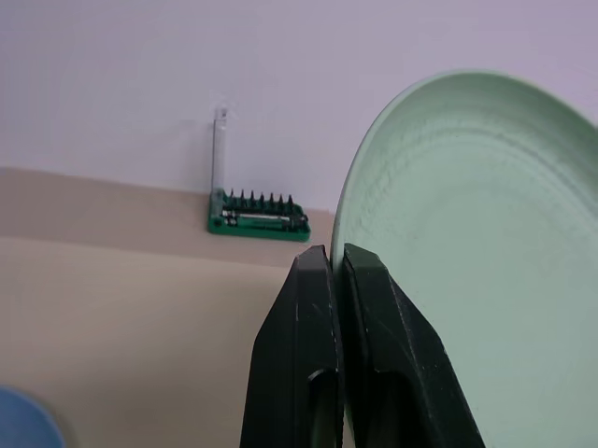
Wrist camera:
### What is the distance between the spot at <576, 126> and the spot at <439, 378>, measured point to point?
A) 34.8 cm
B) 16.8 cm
B) 16.8 cm

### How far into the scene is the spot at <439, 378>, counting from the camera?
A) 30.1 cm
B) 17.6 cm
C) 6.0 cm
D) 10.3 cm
C) 6.0 cm

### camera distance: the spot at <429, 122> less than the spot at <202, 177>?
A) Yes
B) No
A) Yes

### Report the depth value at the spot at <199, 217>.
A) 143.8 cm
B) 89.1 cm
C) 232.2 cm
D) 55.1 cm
D) 55.1 cm

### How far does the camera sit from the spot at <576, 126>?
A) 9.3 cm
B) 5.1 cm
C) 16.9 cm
C) 16.9 cm

